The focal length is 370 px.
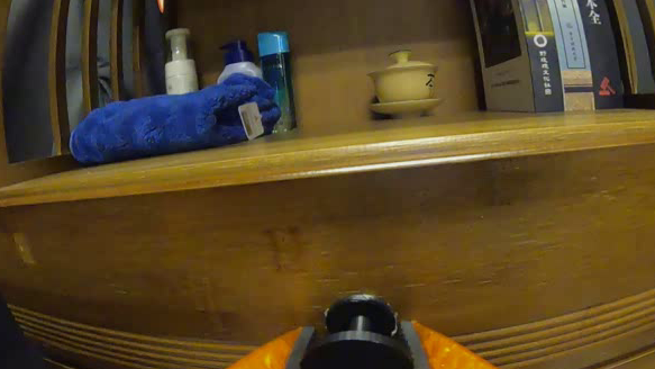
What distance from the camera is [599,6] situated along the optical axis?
0.241m

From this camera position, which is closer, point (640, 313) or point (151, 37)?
point (640, 313)

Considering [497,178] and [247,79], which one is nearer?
[497,178]

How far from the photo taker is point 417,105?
16.19 inches

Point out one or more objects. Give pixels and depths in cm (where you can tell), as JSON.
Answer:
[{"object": "lidded cup", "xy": [403, 84], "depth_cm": 40.6}, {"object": "blue cloth", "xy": [174, 119], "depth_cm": 27.2}, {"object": "counter", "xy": [415, 142]}, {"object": "drawer knob", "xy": [356, 352], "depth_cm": 10.7}]

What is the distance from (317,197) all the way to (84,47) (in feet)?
1.185

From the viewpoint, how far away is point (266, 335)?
0.156m

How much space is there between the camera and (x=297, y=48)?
1.623 feet

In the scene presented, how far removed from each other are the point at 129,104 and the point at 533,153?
31.0cm

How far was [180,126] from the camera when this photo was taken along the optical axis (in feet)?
0.893

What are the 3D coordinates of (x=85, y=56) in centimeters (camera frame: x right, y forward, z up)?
(-26.7, 31.6, 15.7)

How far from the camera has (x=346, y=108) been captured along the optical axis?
50.3 centimetres

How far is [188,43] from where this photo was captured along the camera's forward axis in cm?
46.9

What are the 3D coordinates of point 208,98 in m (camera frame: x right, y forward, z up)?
(-0.097, 0.280, 0.079)

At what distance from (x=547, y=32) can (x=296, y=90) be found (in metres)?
0.345

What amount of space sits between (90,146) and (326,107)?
0.323 metres

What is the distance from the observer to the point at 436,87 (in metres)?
0.478

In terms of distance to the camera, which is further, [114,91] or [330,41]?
[330,41]
